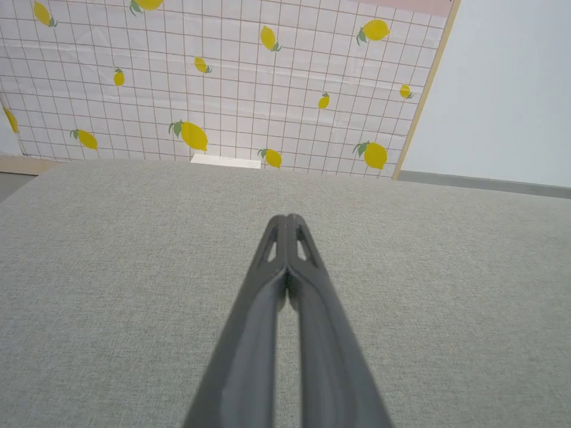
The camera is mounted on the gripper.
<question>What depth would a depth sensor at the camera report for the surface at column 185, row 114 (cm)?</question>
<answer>79.3 cm.</answer>
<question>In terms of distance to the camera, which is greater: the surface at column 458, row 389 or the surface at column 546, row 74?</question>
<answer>The surface at column 546, row 74.</answer>
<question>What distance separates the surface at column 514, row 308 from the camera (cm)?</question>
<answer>25.4 cm.</answer>
